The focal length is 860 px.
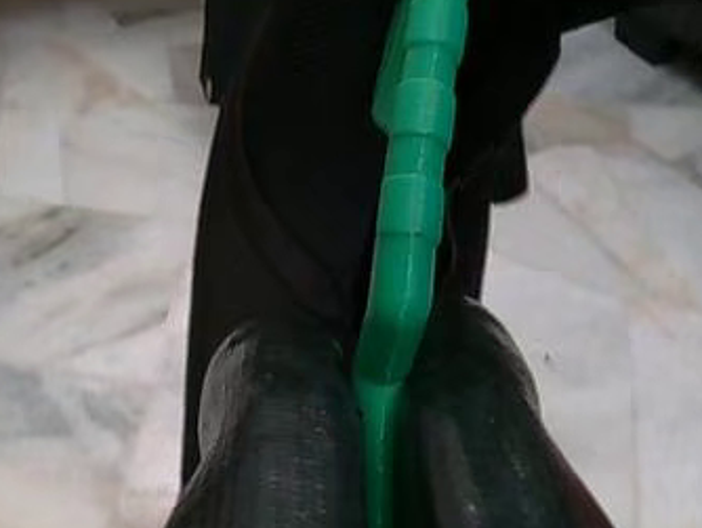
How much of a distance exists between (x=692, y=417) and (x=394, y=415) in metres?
1.139

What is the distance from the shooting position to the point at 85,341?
1.107 m

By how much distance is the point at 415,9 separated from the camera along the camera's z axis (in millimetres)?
91

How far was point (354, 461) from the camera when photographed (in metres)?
0.066

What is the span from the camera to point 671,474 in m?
1.051

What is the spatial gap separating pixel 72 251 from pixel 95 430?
311mm

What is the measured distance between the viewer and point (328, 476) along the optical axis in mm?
63

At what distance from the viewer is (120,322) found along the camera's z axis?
1.133 m

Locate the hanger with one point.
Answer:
(431, 116)

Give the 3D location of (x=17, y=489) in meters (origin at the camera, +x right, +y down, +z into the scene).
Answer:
(-0.388, 0.262, 0.955)

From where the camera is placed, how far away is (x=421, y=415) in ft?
0.233

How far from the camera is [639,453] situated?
3.496 ft

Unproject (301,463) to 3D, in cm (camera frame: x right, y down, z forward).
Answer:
(-0.4, 1.5, 6.3)
